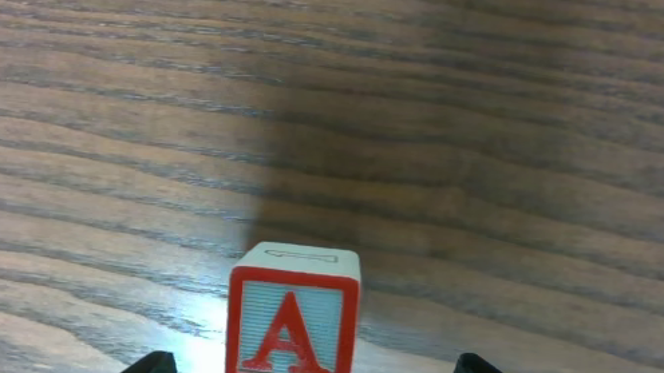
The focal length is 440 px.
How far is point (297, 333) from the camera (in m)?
0.097
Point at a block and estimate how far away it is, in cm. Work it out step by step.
Location: (293, 281)
Edge pixels: (229, 312), (355, 326)
Size in pixels = √((355 − 229)² + (326 − 312)²) = 127 px
Actual size ≈ 2.8 cm
Distance from the camera = focal length × actual size / size in pixels = 440 × 2.8 / 127 = 9.7 cm
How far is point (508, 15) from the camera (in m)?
0.114
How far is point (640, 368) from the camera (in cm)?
12.3
